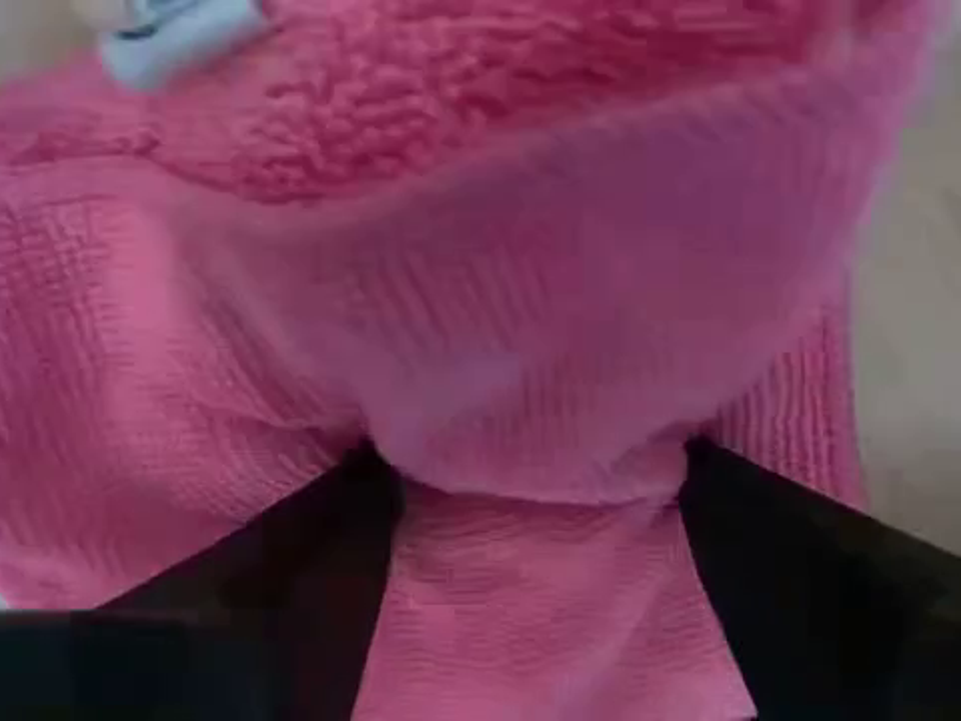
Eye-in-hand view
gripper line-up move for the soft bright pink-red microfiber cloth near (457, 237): Left: 1.4 centimetres, then up: 4.1 centimetres
